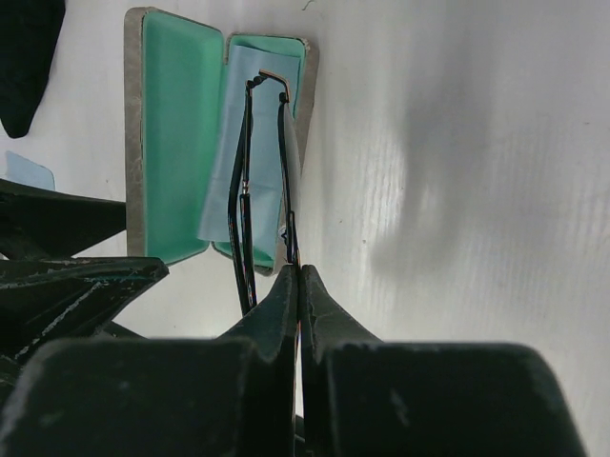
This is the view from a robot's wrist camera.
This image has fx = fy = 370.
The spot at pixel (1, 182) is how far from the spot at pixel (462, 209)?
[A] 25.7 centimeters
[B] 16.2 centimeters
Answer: [A]
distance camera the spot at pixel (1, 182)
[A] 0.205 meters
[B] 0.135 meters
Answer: [A]
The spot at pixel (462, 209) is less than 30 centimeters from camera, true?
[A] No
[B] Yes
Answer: [B]
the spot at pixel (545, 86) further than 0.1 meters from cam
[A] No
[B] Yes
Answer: [B]
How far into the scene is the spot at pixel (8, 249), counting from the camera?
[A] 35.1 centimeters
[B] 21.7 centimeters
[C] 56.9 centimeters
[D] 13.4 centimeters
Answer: [B]
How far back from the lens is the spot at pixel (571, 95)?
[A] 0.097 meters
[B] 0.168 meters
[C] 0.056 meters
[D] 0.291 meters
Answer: [B]
